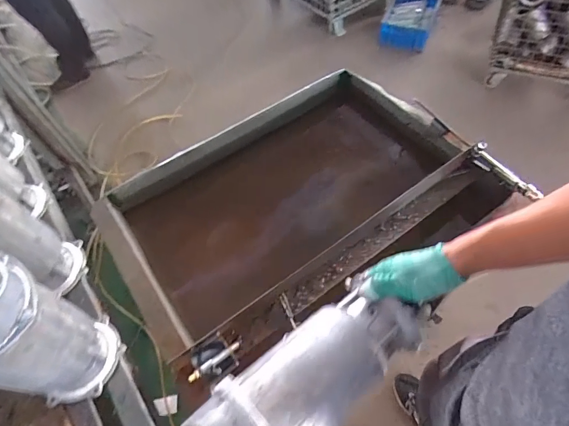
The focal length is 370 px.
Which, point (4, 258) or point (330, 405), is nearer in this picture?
point (330, 405)

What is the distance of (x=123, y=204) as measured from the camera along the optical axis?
2.968 ft

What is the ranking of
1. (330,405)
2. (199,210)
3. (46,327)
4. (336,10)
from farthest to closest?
(336,10)
(199,210)
(46,327)
(330,405)

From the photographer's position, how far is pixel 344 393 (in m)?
0.434

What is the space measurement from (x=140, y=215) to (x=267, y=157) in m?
0.369

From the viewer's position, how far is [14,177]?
31.14 inches

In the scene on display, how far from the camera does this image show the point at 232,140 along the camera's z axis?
0.965m

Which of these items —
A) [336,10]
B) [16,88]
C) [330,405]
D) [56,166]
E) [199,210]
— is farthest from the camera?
[336,10]

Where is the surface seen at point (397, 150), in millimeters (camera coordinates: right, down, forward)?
(303, -167, 973)

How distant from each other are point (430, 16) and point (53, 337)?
102.92 inches

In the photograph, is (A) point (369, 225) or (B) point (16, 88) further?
(B) point (16, 88)

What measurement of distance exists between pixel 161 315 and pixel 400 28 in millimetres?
2256

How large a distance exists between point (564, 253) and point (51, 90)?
9.210ft

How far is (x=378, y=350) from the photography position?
0.459 meters

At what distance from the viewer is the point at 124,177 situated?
198.3cm

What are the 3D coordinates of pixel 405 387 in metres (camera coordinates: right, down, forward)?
(0.410, 0.588, 1.231)

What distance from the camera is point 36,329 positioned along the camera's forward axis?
452 millimetres

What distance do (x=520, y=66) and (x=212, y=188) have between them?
180.0 cm

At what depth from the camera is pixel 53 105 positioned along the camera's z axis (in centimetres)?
248.5

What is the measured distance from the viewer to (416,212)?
0.746 m

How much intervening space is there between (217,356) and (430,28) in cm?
244.1

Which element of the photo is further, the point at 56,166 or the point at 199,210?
the point at 56,166

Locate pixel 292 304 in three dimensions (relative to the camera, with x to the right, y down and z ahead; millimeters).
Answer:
(15, 164, 660)
